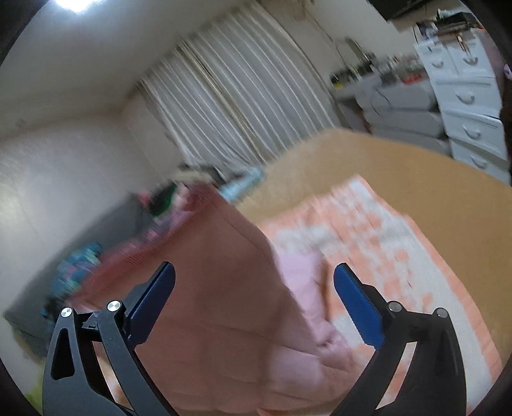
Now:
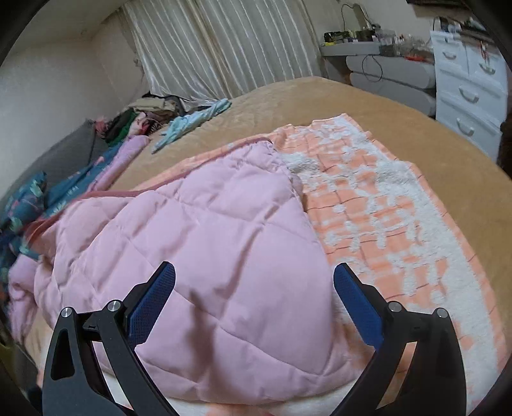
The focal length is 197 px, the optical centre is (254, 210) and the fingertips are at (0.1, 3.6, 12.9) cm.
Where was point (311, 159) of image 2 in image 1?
[331, 230]
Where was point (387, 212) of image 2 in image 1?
[386, 266]
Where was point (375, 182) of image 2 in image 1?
[379, 242]
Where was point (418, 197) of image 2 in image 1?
[412, 247]
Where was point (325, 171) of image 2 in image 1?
[341, 239]
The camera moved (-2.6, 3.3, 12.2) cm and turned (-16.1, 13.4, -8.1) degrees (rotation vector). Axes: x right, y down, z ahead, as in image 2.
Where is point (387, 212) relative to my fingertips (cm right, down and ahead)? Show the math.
Match in image 1: (386, 266)
Lens distortion: too large to triangulate
Depth ≈ 21.1 cm
Right of the camera ≈ 17.1 cm
Down from the camera ≈ 0.4 cm
From the fingertips = (right, down, depth) - fingertips = (17.1, 0.4, 21.1) - (0.1, 3.6, 12.9) = (17.0, -3.2, 8.2) cm
Would closing now pinch that exact spot? no
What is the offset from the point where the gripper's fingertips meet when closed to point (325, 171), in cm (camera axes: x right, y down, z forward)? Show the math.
Match in image 1: (341, 239)
Lens distortion: too large to triangulate
Depth ≈ 30.2 cm
Right of the camera ≈ 11.6 cm
Down from the camera ≈ -6.4 cm
From the fingertips = (right, down, depth) - fingertips = (11.6, -6.4, 30.2) - (0.1, 3.6, 12.9) = (11.5, -10.0, 17.3) cm
Would closing now pinch that exact spot? no
